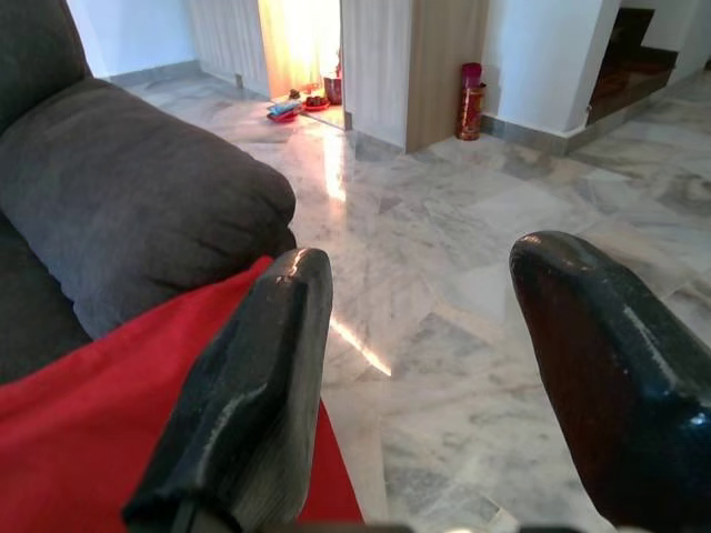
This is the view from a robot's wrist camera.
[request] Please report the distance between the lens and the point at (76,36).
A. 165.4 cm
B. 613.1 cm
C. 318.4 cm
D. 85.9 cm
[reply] D. 85.9 cm
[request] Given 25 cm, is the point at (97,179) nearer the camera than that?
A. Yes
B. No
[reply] B. No
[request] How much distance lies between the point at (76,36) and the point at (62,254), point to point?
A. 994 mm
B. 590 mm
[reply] B. 590 mm
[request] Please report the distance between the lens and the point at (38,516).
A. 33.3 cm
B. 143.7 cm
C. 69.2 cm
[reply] A. 33.3 cm
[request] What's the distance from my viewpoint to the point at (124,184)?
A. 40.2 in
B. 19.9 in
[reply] B. 19.9 in
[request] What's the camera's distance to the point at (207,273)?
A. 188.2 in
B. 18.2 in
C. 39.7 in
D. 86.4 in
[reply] B. 18.2 in
